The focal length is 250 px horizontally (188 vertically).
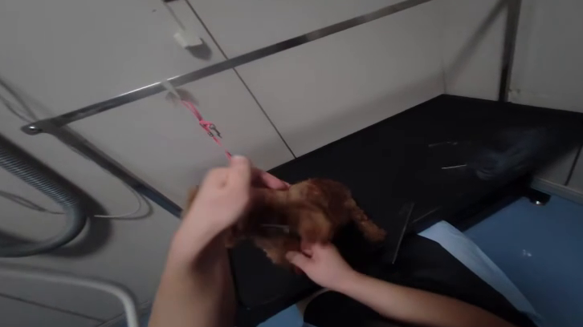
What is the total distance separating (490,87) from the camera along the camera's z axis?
94.6 centimetres

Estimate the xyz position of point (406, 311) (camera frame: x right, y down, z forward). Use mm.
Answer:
(150, 256, 326)

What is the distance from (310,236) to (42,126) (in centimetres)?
59.8

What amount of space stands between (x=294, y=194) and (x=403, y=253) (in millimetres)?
343

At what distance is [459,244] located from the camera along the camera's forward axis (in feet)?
1.838

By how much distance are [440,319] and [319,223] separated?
0.707ft

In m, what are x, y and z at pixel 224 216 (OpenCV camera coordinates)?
(-0.062, 0.066, 0.255)

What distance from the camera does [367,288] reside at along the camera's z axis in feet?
1.200

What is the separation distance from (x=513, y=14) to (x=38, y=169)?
1.696 m

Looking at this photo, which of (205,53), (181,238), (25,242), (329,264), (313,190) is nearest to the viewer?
(181,238)

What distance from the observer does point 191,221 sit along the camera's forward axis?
26.4 centimetres

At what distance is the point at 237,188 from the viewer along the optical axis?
25.9cm

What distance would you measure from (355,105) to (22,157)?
124.4 cm

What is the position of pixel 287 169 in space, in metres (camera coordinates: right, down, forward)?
(-0.015, 0.034, 1.217)

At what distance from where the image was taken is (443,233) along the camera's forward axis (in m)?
0.589

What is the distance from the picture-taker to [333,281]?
1.251 ft

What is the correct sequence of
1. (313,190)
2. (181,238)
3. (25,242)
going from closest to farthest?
(181,238)
(313,190)
(25,242)

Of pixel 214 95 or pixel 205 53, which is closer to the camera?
pixel 205 53

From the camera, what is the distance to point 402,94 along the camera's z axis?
45.32 inches

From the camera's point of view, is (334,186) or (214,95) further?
(214,95)

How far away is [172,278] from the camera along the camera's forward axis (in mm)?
275

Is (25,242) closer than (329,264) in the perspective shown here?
No

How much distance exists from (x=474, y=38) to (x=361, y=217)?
3.312ft
